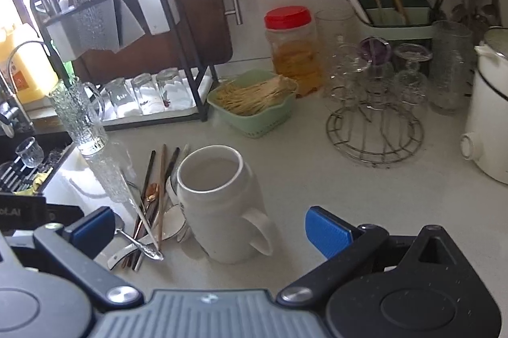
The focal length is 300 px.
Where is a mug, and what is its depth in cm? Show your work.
Location: (211, 176)
Opposite edges: (187, 221), (260, 191)
Size in pixels = √((260 − 187)² + (221 − 191)²) = 79 px
True size ≈ 8.1 cm
Distance from the camera = focal length × true size / size in pixels = 300 × 8.1 / 79 = 30.8 cm
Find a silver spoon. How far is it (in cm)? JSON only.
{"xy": [151, 252], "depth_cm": 35.6}
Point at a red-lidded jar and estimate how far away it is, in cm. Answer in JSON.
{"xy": [291, 37], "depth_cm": 51.9}
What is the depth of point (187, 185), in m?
0.313
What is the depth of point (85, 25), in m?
0.524
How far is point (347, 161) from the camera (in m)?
0.413
